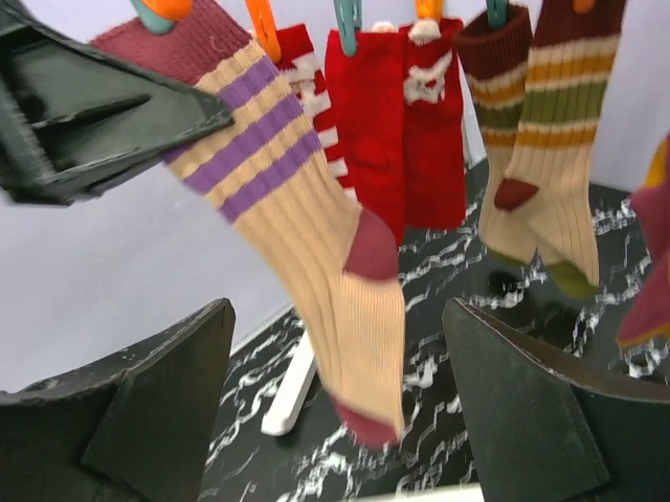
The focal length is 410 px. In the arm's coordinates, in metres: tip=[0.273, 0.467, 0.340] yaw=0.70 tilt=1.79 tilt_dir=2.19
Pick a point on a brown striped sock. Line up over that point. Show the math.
Brown striped sock: pixel (494, 56)
Spot straight below the gripper: below the picture
Error right in the picture ≈ 0.136 m
Error up in the picture ≈ 0.261 m
Picture right, in the arm's axes = (cos(yaw), sin(yaw)) = (cos(0.70), sin(0.70)) = (0.765, 0.644)
Picture up, in the arm's axes = (-sin(yaw), cos(yaw)) = (-0.644, 0.765)
Move = error right × picture right + error up × picture up = 0.136 × (0.765, 0.644) + 0.261 × (-0.644, 0.765) = (-0.064, 0.287) m
New position = tip + move = (0.273, 0.467) + (-0.064, 0.287) = (0.209, 0.754) m
Length of the move = √((-0.064)² + 0.287²) = 0.294 m
Lined up already (within 0.02 m)? 0.294 ≥ 0.02, so no
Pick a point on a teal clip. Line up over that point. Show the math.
Teal clip: pixel (345, 18)
Spot straight below the gripper: below the picture
Error right in the picture ≈ 0.028 m
Error up in the picture ≈ 0.280 m
Picture right, in the arm's axes = (cos(yaw), sin(yaw)) = (cos(0.70), sin(0.70)) = (0.765, 0.644)
Picture up, in the arm's axes = (-sin(yaw), cos(yaw)) = (-0.644, 0.765)
Move = error right × picture right + error up × picture up = 0.028 × (0.765, 0.644) + 0.280 × (-0.644, 0.765) = (-0.159, 0.232) m
New position = tip + move = (0.273, 0.467) + (-0.159, 0.232) = (0.114, 0.699) m
Length of the move = √((-0.159)² + 0.232²) = 0.281 m
Lined up already (within 0.02 m)? 0.281 ≥ 0.02, so no
